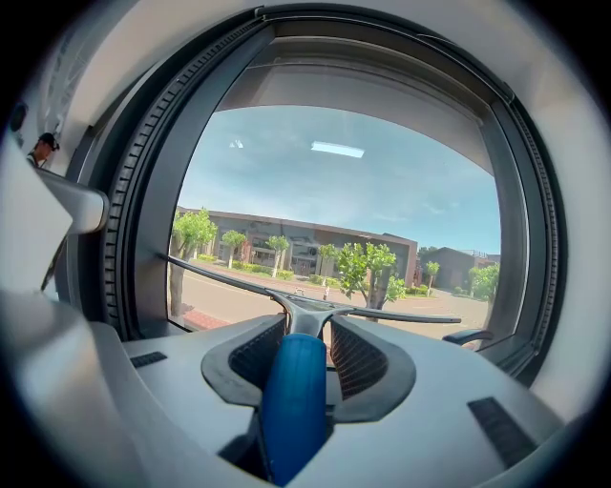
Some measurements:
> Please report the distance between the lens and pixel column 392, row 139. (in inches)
About 44.7 in.
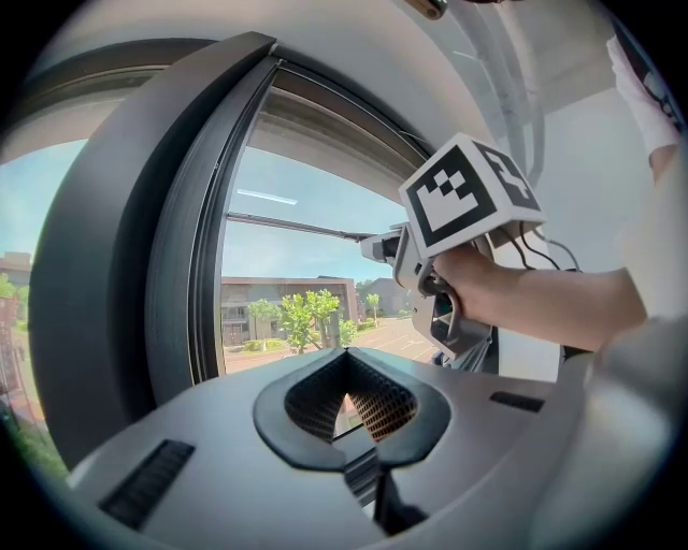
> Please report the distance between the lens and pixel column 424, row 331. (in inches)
About 5.8 in.
